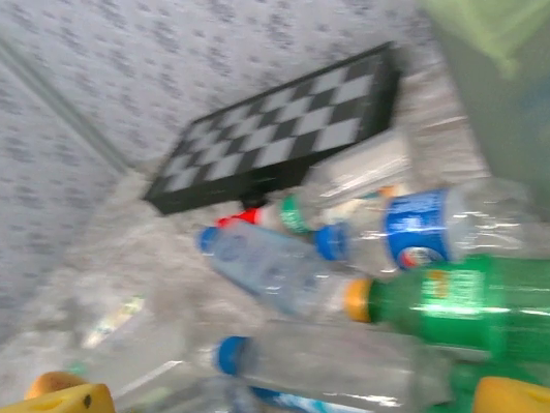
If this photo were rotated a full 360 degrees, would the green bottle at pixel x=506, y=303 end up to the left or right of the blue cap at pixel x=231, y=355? right
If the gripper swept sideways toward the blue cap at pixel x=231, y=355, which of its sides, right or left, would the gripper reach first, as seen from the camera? right
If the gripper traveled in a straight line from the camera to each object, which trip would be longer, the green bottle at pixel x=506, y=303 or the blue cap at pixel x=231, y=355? the blue cap
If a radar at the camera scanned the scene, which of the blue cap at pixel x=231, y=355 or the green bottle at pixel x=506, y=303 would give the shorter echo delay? the green bottle
